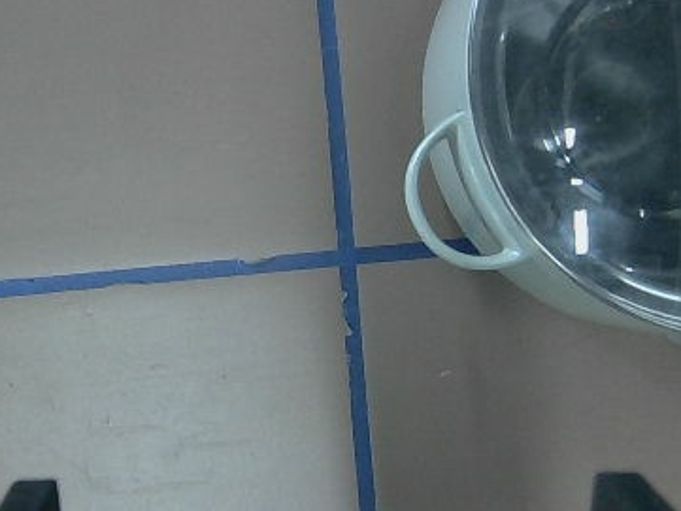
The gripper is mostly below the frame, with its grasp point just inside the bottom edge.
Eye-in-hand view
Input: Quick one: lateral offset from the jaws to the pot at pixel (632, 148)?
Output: 17.0 centimeters right
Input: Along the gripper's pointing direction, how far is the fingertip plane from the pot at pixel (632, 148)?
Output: 30.8 centimeters
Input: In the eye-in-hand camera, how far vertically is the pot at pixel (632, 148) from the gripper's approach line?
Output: 4.8 centimeters up
